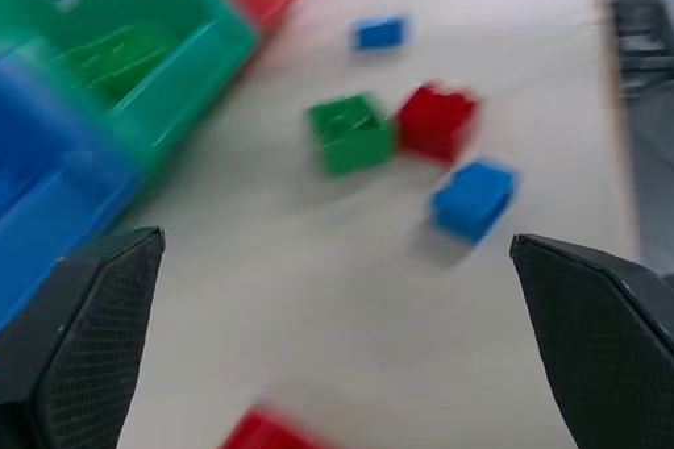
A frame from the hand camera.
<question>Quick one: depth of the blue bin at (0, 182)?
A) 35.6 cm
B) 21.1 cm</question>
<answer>B</answer>
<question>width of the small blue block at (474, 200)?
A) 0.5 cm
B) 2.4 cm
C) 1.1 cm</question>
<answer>B</answer>
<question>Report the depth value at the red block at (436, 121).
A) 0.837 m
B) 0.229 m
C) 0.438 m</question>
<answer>B</answer>
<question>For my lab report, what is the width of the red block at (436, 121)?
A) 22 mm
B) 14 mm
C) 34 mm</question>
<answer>C</answer>
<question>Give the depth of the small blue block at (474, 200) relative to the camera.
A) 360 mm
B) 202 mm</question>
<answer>B</answer>
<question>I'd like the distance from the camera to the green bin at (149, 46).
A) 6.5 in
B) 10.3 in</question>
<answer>B</answer>
